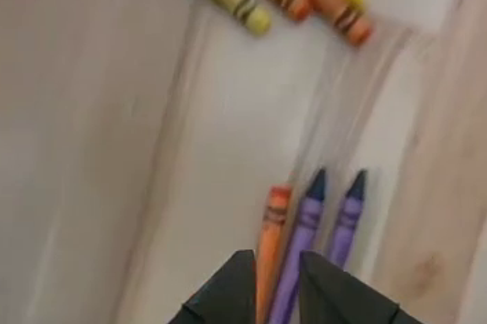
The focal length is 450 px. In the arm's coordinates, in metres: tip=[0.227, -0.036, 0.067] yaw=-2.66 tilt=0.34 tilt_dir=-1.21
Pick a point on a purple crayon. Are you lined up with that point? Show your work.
Purple crayon: at (313, 197)
Where the gripper would land: (254, 236)
Gap right in the picture ~ 0.023 m
Gap up in the picture ~ 0.016 m
Picture right, in the arm's axes = (cos(yaw), sin(yaw)) = (cos(-2.66), sin(-2.66)) = (-0.886, -0.463)
Picture up, in the arm's axes = (-sin(yaw), cos(yaw)) = (0.463, -0.886)
Move = gap right * picture right + gap up * picture up = 0.023 * (-0.886, -0.463) + 0.016 * (0.463, -0.886) = (-0.013, -0.025) m
New position = tip + move = (0.227, -0.036) + (-0.013, -0.025) = (0.214, -0.061) m
Distance to move = sqrt((-0.013)**2 + (-0.025)**2) = 0.028 m
Lined up (within 0.02 m)? 0.028 >= 0.02, so no
